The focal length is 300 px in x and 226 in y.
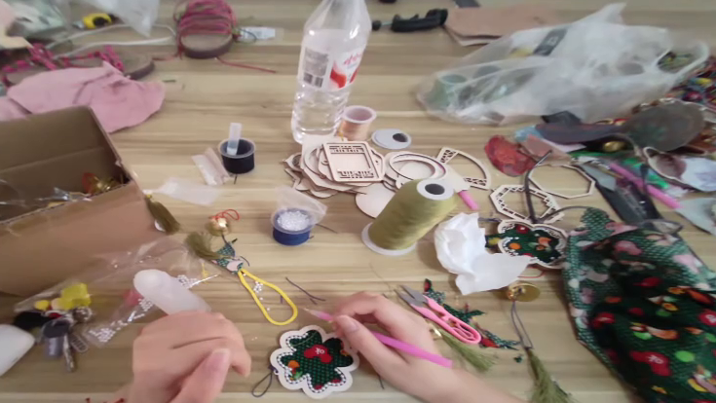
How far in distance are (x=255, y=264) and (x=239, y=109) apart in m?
0.357

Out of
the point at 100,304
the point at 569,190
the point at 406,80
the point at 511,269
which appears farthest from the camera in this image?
the point at 406,80

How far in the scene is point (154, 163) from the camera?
390 mm

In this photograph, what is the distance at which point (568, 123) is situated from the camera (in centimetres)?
61.2

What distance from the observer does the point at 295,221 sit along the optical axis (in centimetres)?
32.9

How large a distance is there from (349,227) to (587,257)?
26.5 cm

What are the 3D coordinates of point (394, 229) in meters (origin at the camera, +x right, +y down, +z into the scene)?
(0.035, 0.038, 0.330)

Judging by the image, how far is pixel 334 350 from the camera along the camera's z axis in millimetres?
264

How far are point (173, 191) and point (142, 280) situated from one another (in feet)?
0.780

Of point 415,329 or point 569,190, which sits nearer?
point 415,329

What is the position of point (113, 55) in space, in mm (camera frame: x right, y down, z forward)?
(-405, -327, 500)

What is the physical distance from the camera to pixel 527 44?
0.625 meters

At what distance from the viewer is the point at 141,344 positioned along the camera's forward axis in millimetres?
131

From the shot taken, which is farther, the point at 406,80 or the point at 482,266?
the point at 406,80

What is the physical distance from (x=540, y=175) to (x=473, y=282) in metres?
0.257

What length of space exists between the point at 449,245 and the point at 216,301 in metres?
0.269

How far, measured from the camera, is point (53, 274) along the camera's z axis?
7.10 inches

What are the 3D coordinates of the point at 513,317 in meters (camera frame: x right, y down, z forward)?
(0.156, 0.158, 0.342)

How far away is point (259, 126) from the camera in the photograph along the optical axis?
49.8cm

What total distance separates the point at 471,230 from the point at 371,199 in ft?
0.391

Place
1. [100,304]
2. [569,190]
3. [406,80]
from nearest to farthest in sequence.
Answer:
[100,304] → [569,190] → [406,80]

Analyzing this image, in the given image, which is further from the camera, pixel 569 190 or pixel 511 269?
pixel 569 190

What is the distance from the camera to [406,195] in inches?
11.88
